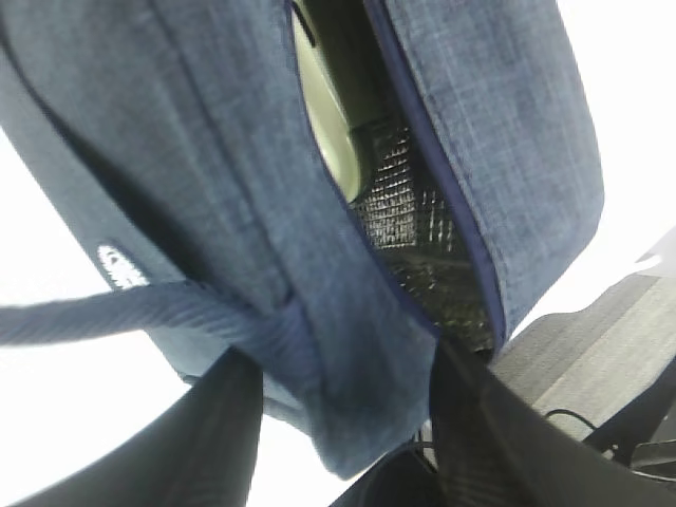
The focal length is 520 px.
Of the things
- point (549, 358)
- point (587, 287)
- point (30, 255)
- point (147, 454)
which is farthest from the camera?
point (549, 358)

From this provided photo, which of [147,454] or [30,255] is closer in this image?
[147,454]

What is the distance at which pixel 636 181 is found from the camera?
17.87 inches

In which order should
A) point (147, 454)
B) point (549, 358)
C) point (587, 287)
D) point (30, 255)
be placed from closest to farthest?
point (147, 454) < point (30, 255) < point (587, 287) < point (549, 358)

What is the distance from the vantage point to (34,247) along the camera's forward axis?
0.789 feet

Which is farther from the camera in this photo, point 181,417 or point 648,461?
point 648,461

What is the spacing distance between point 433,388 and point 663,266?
1.855 meters

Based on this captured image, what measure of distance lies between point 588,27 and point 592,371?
1.420 meters

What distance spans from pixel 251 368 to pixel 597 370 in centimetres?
172.2

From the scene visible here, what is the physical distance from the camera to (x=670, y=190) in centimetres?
47.9

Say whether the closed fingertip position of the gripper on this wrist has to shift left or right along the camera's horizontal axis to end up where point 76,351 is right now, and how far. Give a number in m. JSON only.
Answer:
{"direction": "left", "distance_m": 0.127}

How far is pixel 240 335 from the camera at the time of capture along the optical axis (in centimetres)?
10.9

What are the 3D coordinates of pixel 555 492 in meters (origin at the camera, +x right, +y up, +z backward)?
(0.026, -0.031, -0.064)

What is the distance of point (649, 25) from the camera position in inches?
17.88

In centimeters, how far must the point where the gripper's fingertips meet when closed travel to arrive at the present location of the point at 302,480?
19.2

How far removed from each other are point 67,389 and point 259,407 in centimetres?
18.0

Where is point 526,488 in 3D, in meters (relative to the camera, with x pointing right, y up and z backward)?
(0.023, -0.031, -0.065)

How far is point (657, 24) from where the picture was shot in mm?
459

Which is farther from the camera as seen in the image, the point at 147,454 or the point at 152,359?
the point at 152,359

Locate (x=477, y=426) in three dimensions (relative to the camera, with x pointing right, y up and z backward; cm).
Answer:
(2.3, -3.1, -8.6)

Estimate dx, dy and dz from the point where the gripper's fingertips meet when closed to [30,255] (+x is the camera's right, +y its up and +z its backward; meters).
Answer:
(-0.143, 0.023, -0.119)

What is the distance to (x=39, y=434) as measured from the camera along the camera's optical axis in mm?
243

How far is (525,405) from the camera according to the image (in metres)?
0.088

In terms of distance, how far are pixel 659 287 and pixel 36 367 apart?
1.858 metres

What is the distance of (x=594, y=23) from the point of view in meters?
0.422

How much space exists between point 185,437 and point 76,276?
0.197 metres

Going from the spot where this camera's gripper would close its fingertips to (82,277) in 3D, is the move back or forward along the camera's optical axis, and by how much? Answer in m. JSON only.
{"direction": "forward", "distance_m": 0.127}
